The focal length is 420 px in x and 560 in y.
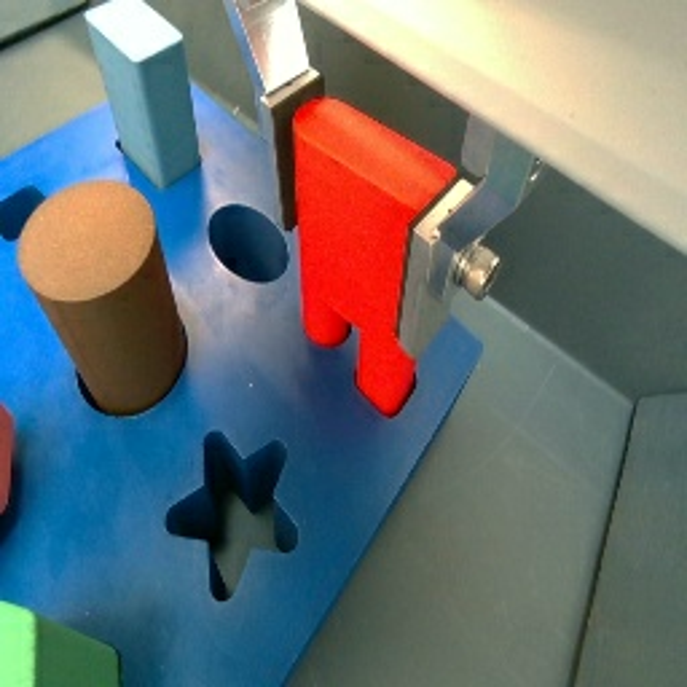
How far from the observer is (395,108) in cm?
25.9

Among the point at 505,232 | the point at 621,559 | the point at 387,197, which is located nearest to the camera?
the point at 387,197

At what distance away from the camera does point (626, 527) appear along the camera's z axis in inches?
7.92

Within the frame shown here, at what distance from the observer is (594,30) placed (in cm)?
6.2

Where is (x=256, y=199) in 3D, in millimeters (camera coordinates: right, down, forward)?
(-41, -55, 215)

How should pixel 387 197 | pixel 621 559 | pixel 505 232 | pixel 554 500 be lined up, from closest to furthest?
pixel 387 197 → pixel 621 559 → pixel 554 500 → pixel 505 232

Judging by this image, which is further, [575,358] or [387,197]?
[575,358]

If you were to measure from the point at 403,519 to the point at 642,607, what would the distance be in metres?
0.104

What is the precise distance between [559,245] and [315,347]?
15.4cm

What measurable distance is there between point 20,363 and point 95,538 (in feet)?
0.218

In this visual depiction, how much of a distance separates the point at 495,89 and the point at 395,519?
165 mm

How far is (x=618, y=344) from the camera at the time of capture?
23.8 centimetres

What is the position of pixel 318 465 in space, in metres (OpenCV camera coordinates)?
(-0.007, 0.034, 0.155)

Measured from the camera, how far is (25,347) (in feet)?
0.539

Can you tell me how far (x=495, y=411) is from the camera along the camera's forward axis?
23.5cm

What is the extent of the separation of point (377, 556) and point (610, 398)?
16.0 cm

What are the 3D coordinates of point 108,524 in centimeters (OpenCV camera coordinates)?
(-7.4, 4.5, 13.6)

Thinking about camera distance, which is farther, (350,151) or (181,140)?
(181,140)

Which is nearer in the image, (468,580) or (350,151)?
(350,151)

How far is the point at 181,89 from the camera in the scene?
0.194 m

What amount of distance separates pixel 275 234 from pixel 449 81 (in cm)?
14.8

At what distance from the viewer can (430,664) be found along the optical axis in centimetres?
17.8

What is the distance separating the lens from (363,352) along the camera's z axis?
0.157 m
